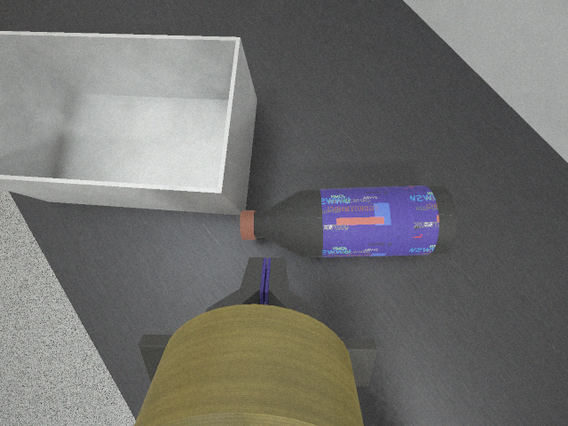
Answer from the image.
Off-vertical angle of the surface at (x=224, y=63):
0 degrees
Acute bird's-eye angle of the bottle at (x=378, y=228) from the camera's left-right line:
1 degree
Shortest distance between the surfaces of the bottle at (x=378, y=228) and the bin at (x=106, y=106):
5 mm
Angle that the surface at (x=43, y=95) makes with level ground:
90 degrees
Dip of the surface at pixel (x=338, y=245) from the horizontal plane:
47 degrees
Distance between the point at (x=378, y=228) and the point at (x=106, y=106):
354 mm
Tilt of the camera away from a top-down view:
11 degrees
